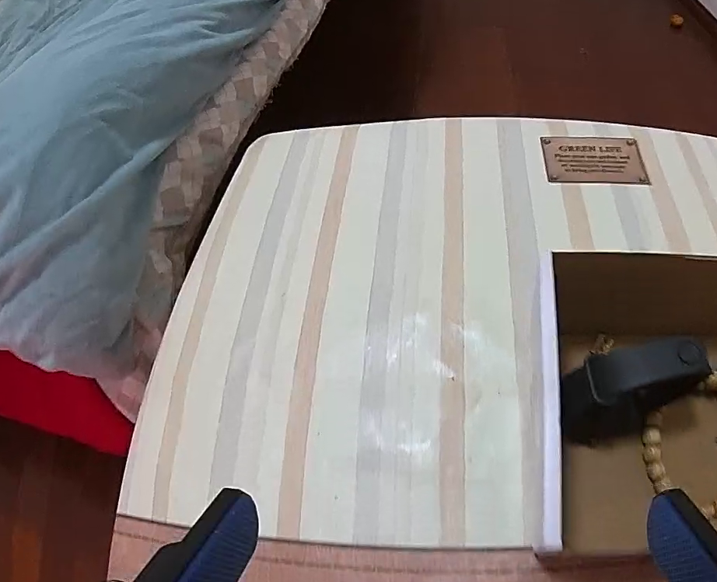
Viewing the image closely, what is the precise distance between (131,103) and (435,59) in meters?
1.113

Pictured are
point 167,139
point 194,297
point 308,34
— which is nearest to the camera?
point 194,297

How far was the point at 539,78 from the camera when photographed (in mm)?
1104

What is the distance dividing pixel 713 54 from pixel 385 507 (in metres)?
1.643

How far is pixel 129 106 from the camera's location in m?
0.336

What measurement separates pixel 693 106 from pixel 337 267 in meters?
1.175

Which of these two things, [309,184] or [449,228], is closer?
[449,228]

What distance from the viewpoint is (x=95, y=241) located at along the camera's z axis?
1.009 feet

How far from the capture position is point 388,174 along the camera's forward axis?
1.116ft

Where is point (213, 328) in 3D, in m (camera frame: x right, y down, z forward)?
(-0.095, 0.022, 0.302)

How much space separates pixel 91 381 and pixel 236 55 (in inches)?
14.55

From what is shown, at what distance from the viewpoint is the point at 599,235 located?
0.268m

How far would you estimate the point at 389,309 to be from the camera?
0.275m

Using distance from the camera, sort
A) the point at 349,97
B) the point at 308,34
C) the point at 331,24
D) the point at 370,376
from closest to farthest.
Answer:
the point at 370,376, the point at 308,34, the point at 349,97, the point at 331,24

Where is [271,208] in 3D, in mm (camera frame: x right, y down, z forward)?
(-66, -62, 350)

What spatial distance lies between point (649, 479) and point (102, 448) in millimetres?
646

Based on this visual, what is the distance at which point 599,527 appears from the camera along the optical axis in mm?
178

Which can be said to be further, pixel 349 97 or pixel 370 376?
pixel 349 97

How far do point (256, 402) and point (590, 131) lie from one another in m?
0.305

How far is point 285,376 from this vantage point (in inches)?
10.57

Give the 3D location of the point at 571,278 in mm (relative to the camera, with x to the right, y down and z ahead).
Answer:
(93, -7, 197)

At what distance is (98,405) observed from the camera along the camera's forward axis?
16.68 inches

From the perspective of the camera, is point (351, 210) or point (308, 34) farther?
point (308, 34)
